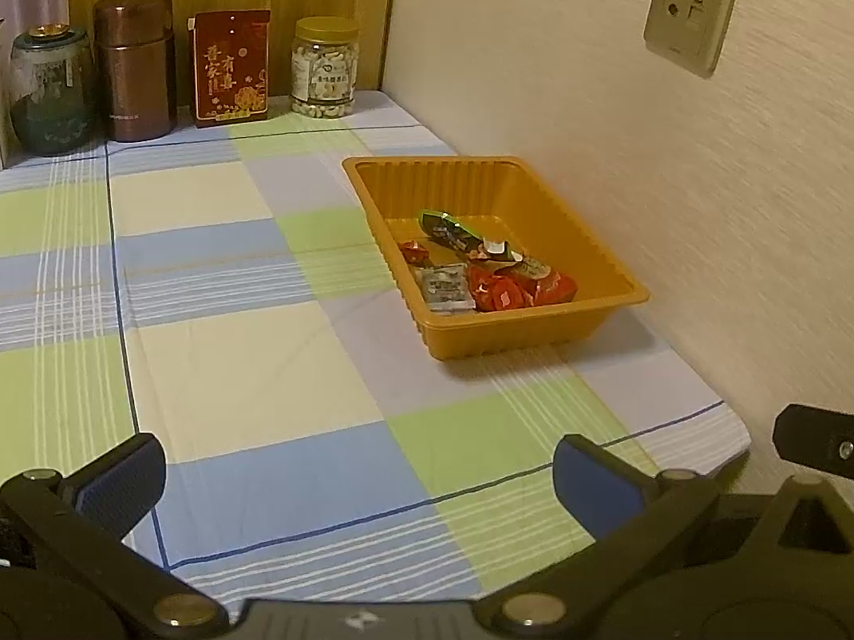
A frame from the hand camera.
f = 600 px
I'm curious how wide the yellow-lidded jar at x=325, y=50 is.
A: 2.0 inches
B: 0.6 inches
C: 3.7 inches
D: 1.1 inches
C
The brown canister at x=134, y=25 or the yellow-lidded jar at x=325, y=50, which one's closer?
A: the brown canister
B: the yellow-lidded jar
A
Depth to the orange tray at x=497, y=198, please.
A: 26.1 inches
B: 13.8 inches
A
